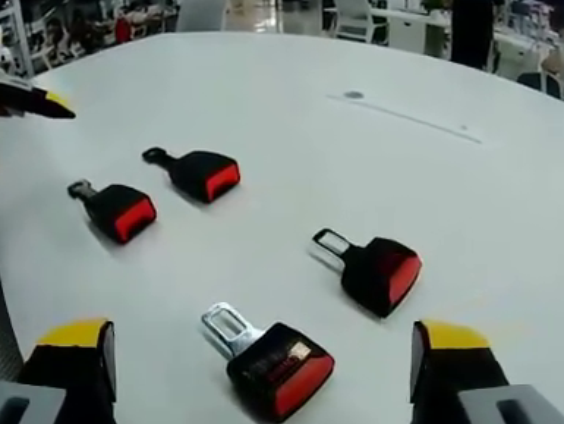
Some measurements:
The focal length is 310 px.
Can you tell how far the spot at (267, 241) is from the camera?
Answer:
274 millimeters.
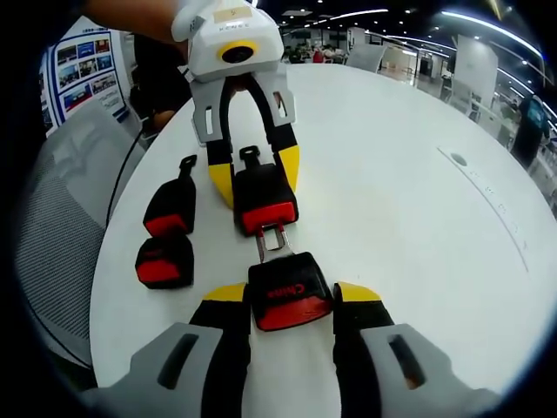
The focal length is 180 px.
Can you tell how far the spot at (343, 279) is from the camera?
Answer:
127 millimeters.
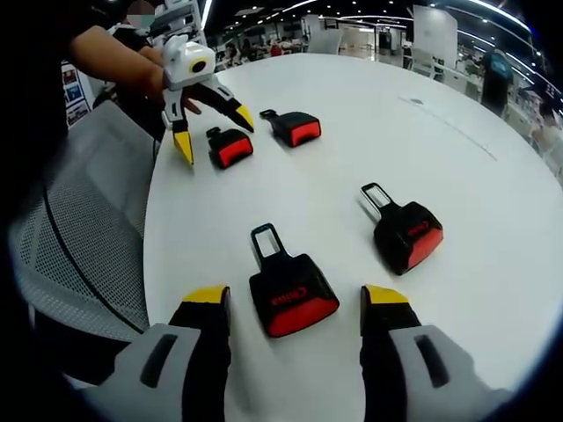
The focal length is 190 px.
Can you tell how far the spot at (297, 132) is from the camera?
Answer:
227 millimeters.
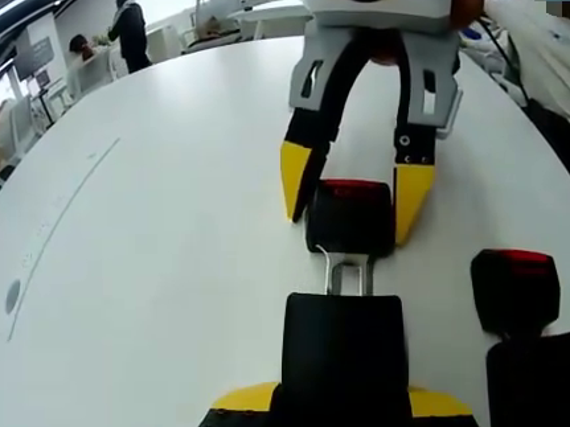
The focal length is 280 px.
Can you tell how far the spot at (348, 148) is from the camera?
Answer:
235 millimeters.
